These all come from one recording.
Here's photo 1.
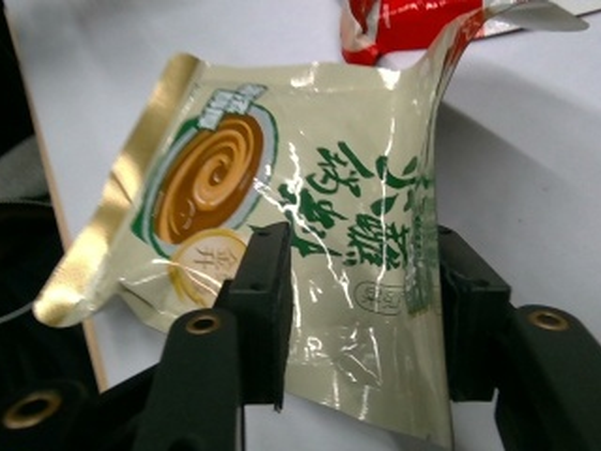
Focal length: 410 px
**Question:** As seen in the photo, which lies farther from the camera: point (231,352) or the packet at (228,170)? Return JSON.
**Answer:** {"value": "packet at (228,170)"}

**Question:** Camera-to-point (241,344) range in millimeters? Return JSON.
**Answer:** {"value_mm": 71}

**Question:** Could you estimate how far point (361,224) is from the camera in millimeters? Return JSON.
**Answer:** {"value_mm": 130}

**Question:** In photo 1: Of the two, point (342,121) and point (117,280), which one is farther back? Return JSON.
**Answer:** {"value": "point (342,121)"}

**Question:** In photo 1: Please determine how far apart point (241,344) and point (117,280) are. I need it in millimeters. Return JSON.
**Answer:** {"value_mm": 78}

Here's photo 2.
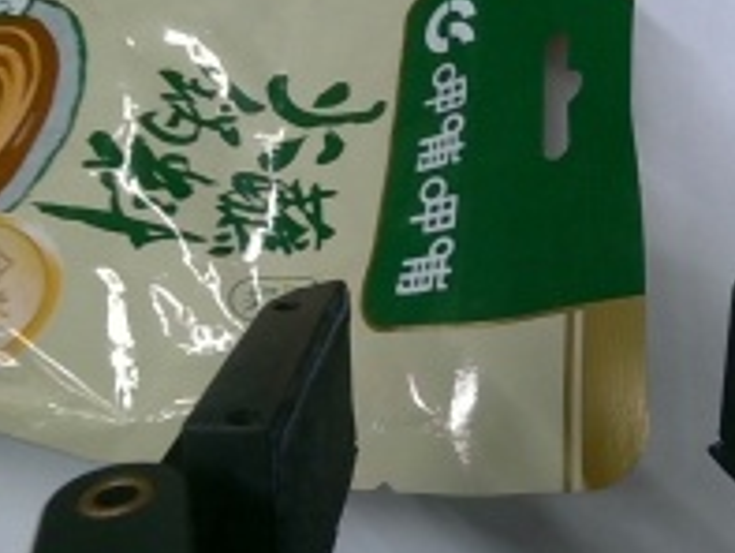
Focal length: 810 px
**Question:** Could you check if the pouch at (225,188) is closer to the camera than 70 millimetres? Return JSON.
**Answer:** {"value": false}

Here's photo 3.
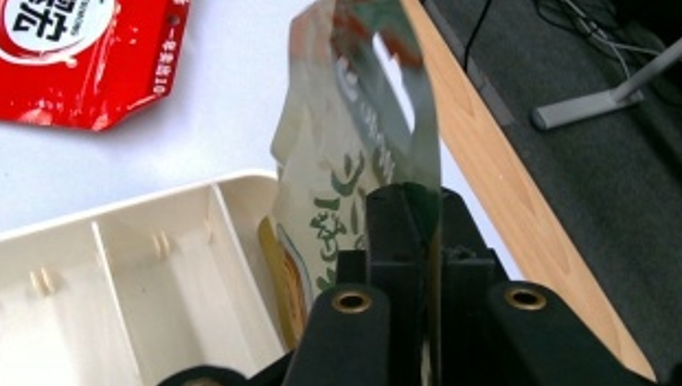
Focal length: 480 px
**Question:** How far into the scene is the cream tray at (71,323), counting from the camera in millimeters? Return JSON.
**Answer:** {"value_mm": 219}

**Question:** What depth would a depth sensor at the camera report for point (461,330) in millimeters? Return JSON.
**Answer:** {"value_mm": 77}

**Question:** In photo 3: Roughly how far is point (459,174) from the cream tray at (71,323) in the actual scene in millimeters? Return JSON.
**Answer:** {"value_mm": 243}

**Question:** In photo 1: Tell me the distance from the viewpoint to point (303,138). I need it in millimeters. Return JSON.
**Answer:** {"value_mm": 149}

